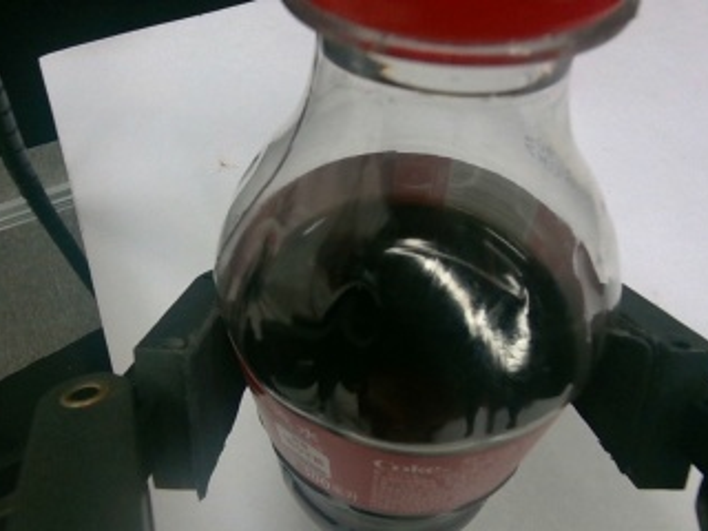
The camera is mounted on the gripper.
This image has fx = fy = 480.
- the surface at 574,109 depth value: 297 millimetres
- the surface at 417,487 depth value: 79 millimetres
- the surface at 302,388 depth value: 72 millimetres
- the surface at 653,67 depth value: 323 millimetres
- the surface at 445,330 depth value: 68 millimetres
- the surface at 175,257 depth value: 236 millimetres
